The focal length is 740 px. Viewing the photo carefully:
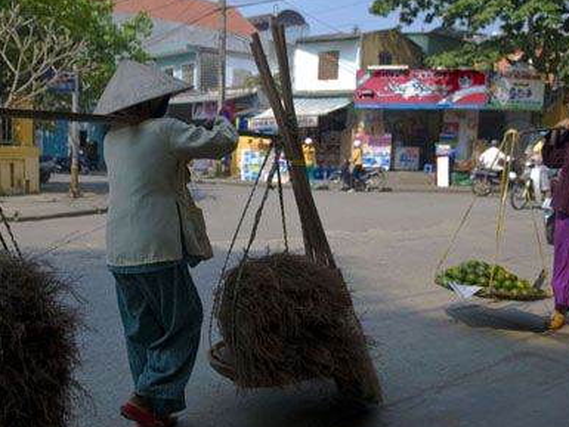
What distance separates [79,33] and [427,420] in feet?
53.2

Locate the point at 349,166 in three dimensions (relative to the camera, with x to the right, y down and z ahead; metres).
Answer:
(1.86, -1.36, 21.58)

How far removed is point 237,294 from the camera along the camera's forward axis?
3.16 m

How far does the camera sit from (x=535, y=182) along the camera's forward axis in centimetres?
1410

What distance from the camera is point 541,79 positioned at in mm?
22930

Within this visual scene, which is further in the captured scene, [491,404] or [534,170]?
[534,170]

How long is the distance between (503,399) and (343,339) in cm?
108

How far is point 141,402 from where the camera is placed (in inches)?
120

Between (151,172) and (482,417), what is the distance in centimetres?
193

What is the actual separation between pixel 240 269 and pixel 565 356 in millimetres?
2349

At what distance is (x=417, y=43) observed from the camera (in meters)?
26.6

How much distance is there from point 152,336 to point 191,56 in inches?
1152

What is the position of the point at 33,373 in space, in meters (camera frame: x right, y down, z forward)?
(-0.85, 0.54, 2.44)

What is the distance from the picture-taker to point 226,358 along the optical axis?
327 cm

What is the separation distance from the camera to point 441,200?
58.1 feet

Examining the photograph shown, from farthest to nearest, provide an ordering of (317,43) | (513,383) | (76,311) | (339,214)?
(317,43), (339,214), (513,383), (76,311)

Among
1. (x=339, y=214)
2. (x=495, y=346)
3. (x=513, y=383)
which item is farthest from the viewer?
(x=339, y=214)

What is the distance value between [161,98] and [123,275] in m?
0.73

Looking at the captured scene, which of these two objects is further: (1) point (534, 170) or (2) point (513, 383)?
(1) point (534, 170)

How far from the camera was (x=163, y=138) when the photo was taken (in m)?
2.90

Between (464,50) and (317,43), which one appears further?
(317,43)

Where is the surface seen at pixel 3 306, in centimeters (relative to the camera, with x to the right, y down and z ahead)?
(-94, 31, 242)

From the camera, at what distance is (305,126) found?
26410mm
